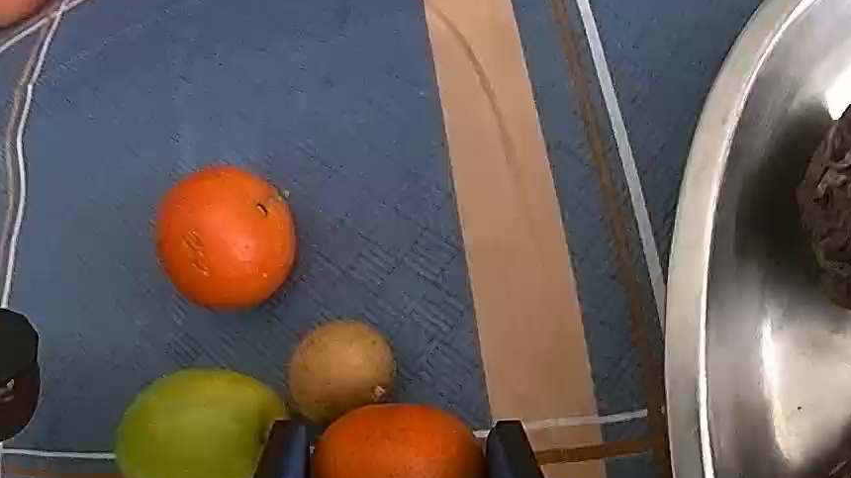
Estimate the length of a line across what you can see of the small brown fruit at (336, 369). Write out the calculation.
Physical size ~ 2.5 cm
Endpoints: (289, 388), (390, 348)
Size in pixels = sqrt((390 - 289)**2 + (388 - 348)**2) = 109 px
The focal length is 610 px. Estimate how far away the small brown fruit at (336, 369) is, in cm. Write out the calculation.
Distance = focal length * physical size / size in pixels = 610 * 2.5 / 109 = 14.0 cm
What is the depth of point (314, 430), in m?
0.148
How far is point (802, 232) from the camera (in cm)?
12.0
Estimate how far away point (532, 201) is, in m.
0.149
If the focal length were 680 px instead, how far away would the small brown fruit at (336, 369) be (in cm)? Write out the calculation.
Distance = focal length * physical size / size in pixels = 680 * 2.5 / 109 = 15.6 cm
